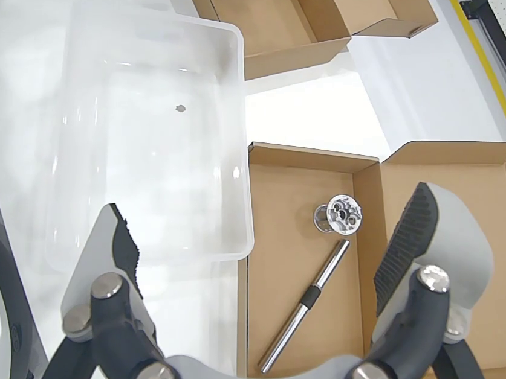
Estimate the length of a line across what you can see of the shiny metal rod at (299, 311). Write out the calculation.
Physical size ≈ 21.5 cm
Edge pixels: (261, 371), (347, 239)
Size in the image = sqrt((347 - 261)^2 + (371 - 239)^2) = 158 px
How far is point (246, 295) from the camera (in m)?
0.336
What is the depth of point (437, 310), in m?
0.069
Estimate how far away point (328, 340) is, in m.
0.421
